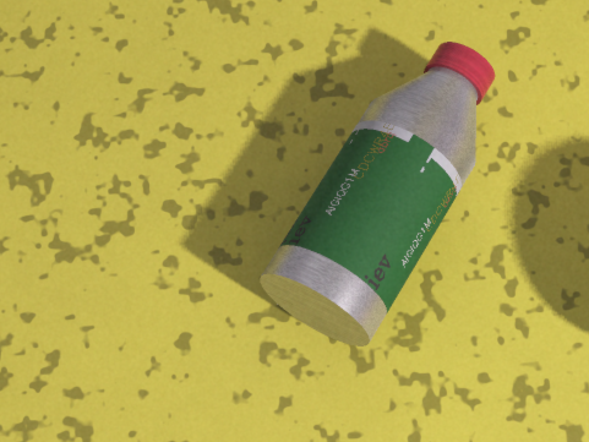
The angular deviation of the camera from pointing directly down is 22°.
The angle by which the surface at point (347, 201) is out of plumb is 73°.
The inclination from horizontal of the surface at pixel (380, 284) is 52°.
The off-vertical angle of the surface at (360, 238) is 78°.
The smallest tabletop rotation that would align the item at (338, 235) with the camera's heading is 35°.
